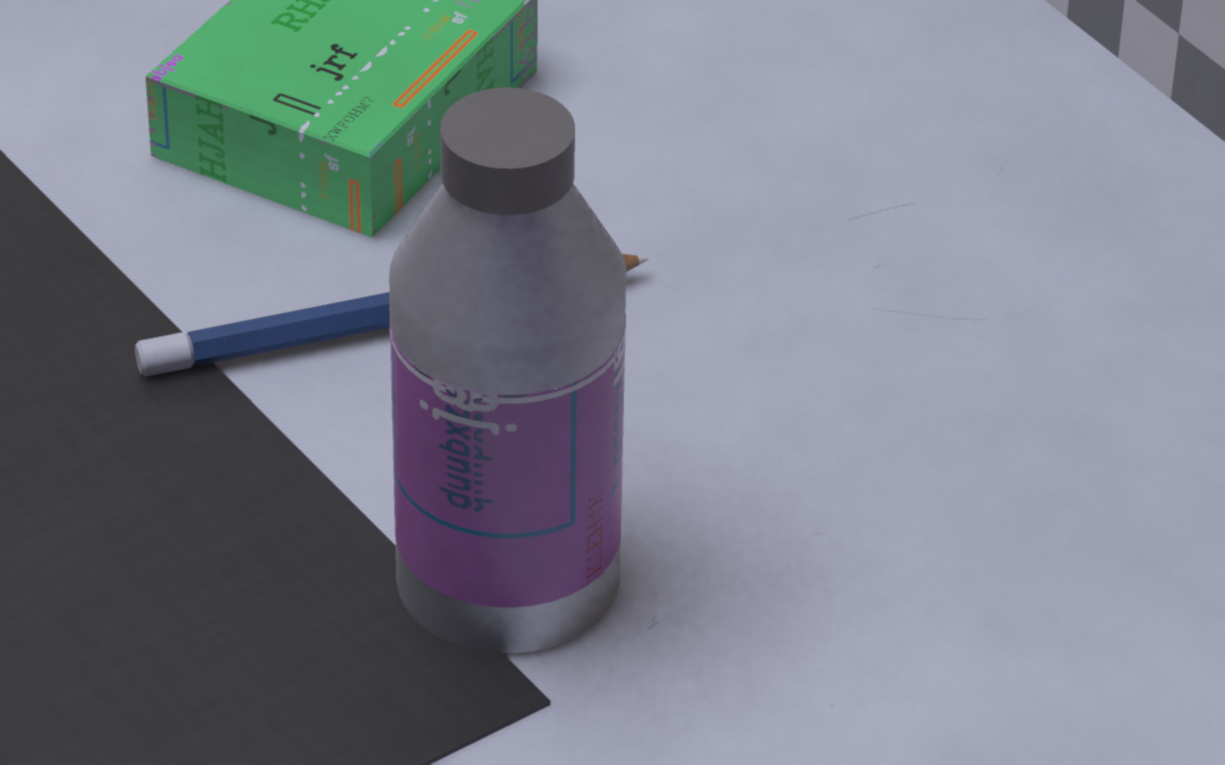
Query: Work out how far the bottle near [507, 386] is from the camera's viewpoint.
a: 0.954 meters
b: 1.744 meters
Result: a
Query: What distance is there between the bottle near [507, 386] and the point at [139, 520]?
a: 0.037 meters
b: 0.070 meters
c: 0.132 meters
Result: c
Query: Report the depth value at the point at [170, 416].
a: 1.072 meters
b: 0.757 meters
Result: a
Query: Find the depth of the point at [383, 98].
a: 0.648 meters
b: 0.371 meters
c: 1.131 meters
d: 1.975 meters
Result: c
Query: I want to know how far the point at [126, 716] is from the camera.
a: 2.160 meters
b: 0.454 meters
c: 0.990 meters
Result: c
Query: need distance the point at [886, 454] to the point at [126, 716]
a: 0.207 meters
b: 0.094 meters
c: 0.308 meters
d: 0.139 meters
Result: a
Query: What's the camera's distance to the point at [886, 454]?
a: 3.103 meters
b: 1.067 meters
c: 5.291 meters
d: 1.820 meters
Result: b
